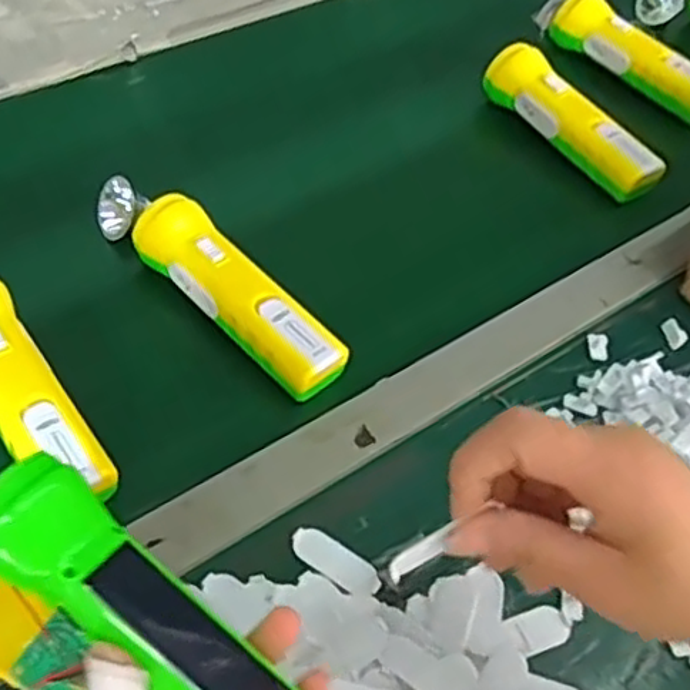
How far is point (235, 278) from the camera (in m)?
0.55
